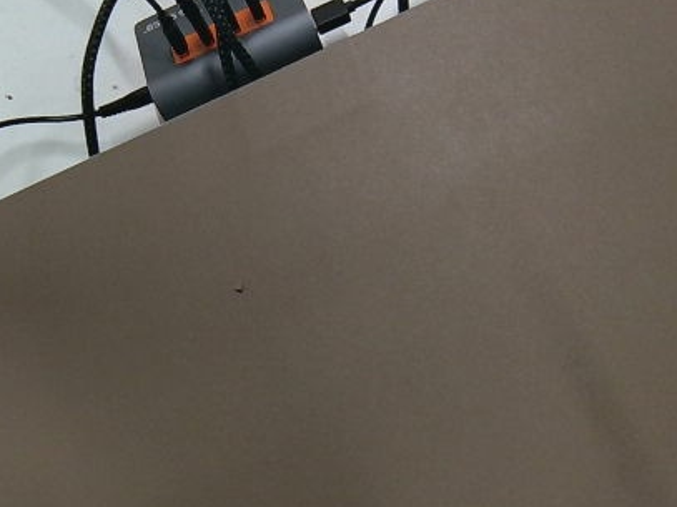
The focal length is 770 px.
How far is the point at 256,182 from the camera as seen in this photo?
30.9cm

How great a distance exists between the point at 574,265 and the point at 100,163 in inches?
7.62

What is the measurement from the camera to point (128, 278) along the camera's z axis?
0.307 m

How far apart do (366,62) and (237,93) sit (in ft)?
0.180

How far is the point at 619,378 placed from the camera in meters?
0.275

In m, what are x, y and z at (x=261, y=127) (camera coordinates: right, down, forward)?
(-0.031, -0.052, 0.314)

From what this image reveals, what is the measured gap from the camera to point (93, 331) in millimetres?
304

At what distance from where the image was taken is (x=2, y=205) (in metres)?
0.322

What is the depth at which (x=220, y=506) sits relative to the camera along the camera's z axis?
0.281m

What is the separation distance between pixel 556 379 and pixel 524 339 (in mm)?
17

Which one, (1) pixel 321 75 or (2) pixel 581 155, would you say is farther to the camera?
(1) pixel 321 75

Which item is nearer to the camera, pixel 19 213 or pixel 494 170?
pixel 494 170

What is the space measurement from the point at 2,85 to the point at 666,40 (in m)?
0.364

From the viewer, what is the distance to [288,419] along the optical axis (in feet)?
0.938

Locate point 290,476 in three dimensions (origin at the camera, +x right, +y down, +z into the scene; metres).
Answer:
(-0.018, 0.082, 0.281)

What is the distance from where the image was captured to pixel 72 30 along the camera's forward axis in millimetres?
460

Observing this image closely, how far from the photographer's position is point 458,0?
0.315 m

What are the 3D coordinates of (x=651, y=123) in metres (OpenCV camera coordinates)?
(0.115, -0.048, 0.293)

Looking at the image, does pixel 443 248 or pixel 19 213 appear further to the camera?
pixel 19 213

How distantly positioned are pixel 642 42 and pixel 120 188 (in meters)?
0.212

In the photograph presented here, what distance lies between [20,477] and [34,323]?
6.2cm
